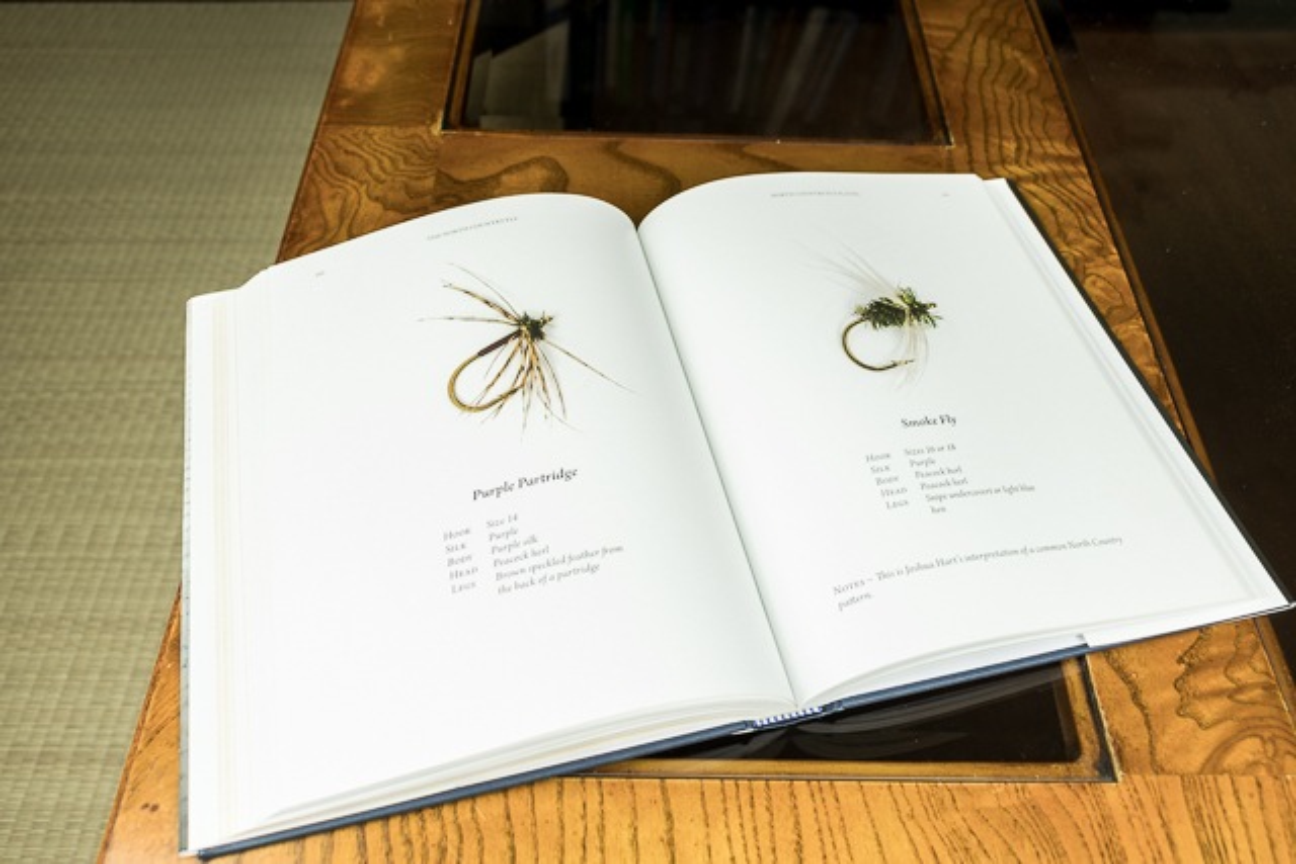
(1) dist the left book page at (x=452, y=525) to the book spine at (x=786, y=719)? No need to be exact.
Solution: Approx. 125mm
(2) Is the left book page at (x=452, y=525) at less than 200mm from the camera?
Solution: No
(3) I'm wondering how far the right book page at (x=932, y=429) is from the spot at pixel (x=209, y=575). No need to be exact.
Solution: Approx. 246mm
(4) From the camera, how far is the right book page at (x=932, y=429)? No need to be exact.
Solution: Approx. 515mm
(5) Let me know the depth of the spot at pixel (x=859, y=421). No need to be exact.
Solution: Approx. 514mm
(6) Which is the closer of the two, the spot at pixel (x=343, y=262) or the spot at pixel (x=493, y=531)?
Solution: The spot at pixel (x=493, y=531)
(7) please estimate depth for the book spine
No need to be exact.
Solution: Approx. 488mm
